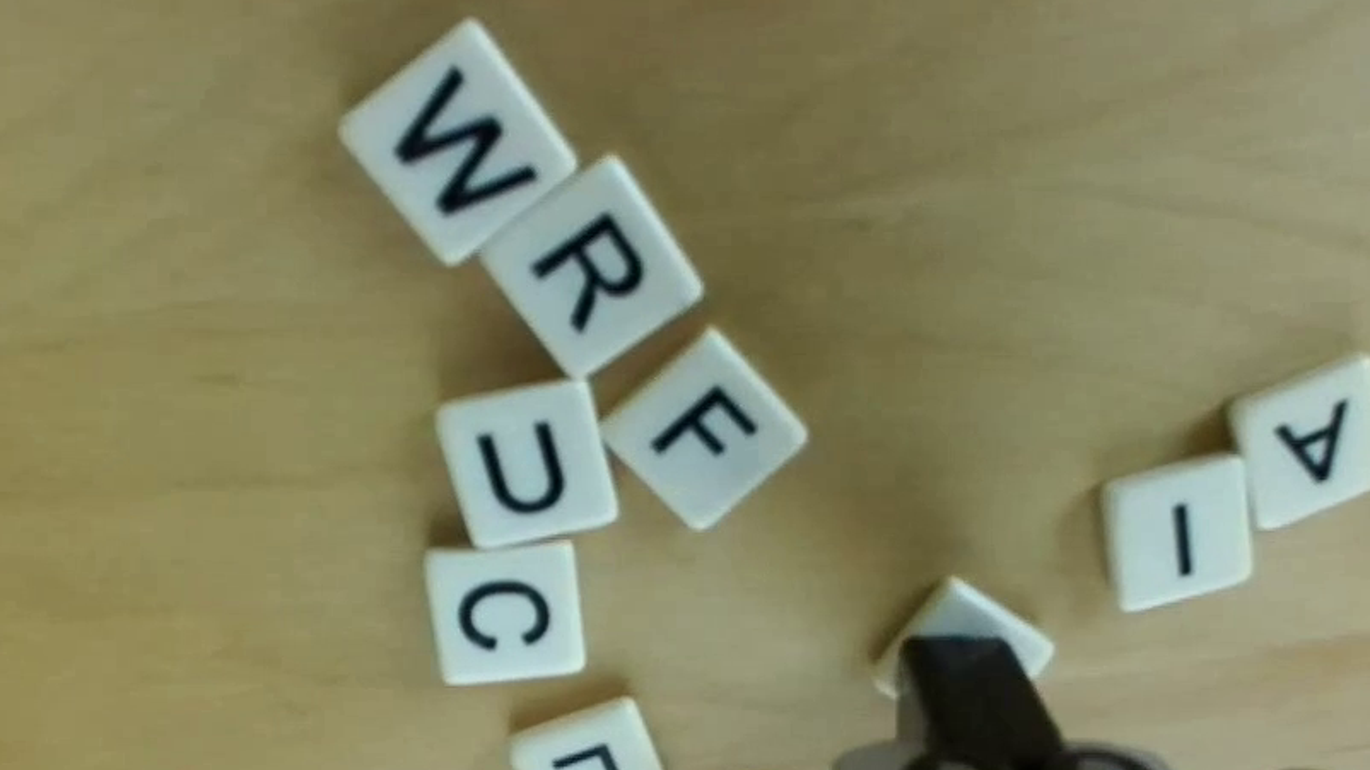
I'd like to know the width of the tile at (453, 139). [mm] roughly 19 millimeters
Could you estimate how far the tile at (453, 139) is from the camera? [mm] roughly 133 millimeters
